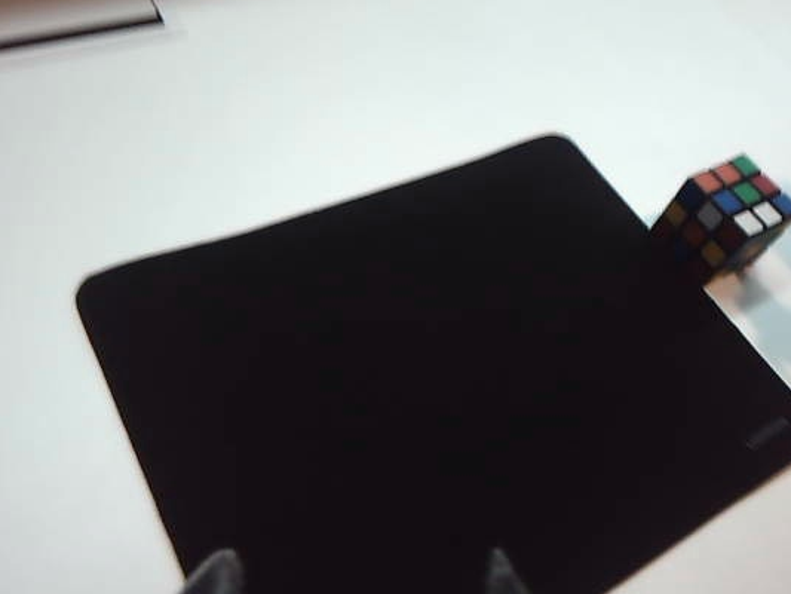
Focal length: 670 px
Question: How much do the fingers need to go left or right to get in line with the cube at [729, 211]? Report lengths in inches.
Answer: 7.9 inches to the right

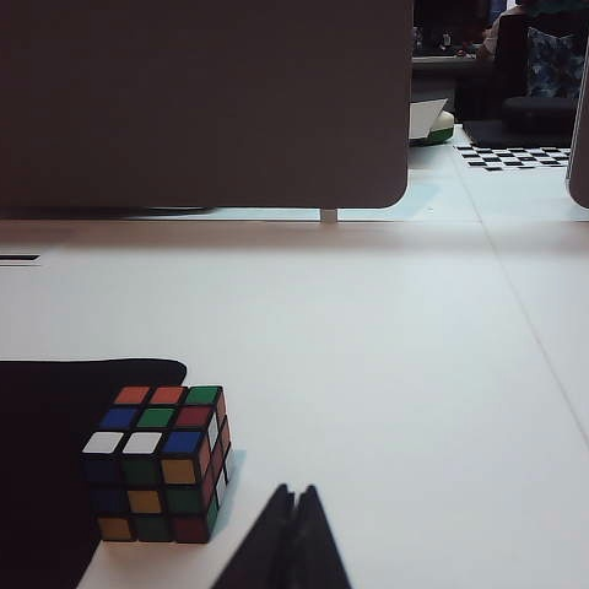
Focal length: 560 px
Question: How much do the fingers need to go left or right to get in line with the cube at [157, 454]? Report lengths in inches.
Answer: 3.4 inches to the left

